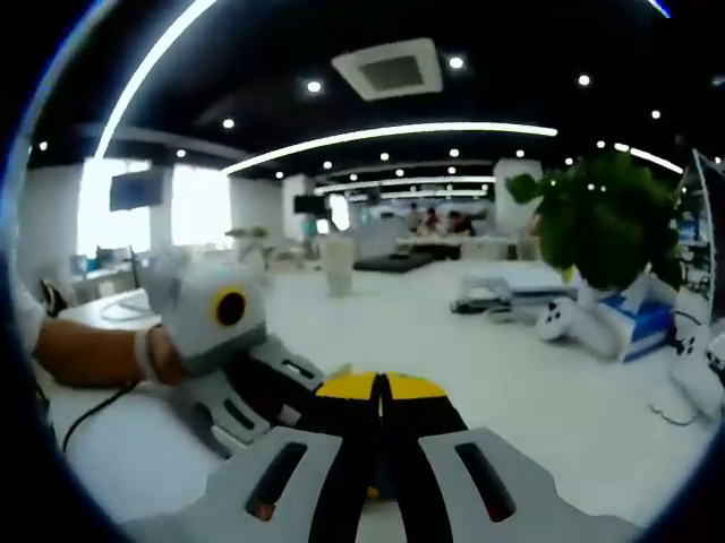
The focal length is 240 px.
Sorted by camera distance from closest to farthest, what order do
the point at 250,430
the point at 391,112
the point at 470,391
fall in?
the point at 250,430 → the point at 470,391 → the point at 391,112

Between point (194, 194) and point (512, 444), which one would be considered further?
point (194, 194)

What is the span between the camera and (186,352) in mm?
102

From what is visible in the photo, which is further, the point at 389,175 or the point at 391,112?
the point at 389,175

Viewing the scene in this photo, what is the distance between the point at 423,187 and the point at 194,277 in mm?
5808

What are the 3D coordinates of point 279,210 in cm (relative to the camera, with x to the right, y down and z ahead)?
(-270.3, -147.3, 625.0)

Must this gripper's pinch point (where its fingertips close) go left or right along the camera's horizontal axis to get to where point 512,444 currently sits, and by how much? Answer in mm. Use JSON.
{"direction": "right", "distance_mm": 87}

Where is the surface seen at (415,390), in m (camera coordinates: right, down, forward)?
(0.016, 0.051, 0.086)

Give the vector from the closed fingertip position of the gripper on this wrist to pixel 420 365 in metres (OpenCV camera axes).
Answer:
(0.038, 0.059, 0.121)

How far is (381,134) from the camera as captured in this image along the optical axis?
3.887 meters

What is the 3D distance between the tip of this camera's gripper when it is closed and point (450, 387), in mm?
115

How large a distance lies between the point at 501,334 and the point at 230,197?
19.383 feet

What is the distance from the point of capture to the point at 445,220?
406.7 centimetres

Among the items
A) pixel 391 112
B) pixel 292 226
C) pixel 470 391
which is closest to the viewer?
pixel 470 391

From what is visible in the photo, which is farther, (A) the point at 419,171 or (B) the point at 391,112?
(A) the point at 419,171

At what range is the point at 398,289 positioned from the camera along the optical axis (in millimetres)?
598

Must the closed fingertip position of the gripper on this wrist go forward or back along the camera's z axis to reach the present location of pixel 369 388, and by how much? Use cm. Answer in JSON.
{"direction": "back", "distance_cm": 4.1}

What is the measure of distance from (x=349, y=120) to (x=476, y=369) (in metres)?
4.333

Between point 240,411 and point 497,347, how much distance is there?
0.936 ft

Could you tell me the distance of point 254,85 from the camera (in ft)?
7.248

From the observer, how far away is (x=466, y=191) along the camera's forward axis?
210.45 inches

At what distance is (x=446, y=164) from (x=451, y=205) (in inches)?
41.85

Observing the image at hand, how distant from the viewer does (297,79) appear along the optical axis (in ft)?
7.568

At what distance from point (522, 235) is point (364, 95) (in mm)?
2470

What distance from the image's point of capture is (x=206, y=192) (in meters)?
4.124

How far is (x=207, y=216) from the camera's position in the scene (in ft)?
13.746

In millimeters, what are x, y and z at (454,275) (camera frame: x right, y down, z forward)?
(248, 37, 732)
